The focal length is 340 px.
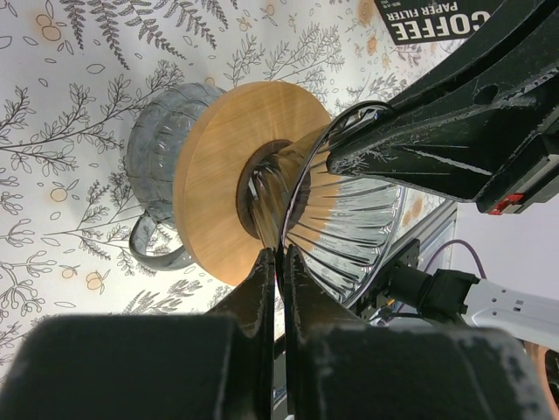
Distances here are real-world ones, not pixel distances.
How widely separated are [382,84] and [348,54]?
0.278 feet

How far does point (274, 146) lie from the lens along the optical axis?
0.615ft

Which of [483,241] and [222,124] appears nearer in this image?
[222,124]

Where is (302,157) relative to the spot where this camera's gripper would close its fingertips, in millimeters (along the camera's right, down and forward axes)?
(11, -46, 18)

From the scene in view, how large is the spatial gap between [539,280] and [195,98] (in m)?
0.79

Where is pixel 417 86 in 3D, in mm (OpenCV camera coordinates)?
(64, -60, 163)

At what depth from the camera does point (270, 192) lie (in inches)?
6.78

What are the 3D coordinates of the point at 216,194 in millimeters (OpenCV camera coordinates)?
(-34, -8, 168)

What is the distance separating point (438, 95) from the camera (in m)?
0.16

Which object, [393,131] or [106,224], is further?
[106,224]

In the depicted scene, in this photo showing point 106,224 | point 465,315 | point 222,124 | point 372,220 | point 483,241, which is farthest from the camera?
point 483,241

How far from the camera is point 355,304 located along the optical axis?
53.3 centimetres

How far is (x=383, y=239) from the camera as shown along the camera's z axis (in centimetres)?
20.8

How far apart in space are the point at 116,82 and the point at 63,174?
68 mm

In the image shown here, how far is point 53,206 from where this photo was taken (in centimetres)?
21.4

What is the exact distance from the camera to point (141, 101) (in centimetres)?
23.5

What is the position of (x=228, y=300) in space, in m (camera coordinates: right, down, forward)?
(-0.014, 0.023, 0.088)

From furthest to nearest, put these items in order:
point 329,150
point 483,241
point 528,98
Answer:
point 483,241
point 329,150
point 528,98

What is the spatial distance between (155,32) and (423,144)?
0.19 m

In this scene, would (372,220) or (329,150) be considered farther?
(372,220)

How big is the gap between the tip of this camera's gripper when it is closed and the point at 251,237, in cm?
4.6

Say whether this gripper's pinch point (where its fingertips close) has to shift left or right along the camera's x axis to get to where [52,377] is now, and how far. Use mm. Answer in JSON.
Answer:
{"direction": "left", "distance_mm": 18}

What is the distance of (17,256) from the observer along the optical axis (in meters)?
0.21

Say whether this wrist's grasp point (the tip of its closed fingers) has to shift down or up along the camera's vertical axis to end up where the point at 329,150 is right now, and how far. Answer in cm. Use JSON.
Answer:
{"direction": "up", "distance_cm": 5.2}

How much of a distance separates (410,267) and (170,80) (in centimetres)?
55.5

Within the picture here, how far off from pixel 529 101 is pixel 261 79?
0.22 m

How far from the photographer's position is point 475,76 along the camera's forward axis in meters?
0.15
